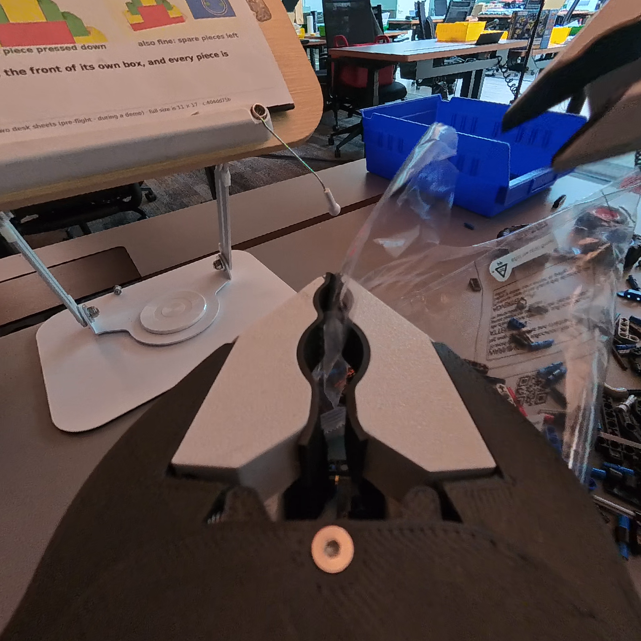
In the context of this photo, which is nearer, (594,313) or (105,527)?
(105,527)

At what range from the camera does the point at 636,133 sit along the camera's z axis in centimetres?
10.2

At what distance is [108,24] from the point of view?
21.4 cm

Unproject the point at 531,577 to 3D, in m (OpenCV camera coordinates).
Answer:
(0.029, 0.035, 0.046)

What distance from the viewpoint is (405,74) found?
2.04 metres

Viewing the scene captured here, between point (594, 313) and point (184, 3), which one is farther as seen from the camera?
point (594, 313)

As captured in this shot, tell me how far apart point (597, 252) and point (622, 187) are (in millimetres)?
88

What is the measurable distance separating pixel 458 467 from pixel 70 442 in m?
0.29

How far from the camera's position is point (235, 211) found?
0.53 meters

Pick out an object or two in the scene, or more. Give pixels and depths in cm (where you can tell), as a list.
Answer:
- blue bin (478, 162): 44.5 cm
- white document stand (141, 346): 31.7 cm
- clear plastic bag (434, 259)

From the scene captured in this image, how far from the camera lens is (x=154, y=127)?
0.20 m

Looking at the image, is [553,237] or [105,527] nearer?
[105,527]

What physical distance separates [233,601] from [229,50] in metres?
0.31

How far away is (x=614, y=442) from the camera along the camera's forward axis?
0.731ft

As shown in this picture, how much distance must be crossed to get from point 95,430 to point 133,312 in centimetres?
12.7

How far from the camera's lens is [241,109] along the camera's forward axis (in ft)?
0.74

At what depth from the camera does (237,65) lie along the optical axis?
24.1 centimetres

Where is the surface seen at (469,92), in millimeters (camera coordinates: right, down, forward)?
(1250, -1894, 2718)
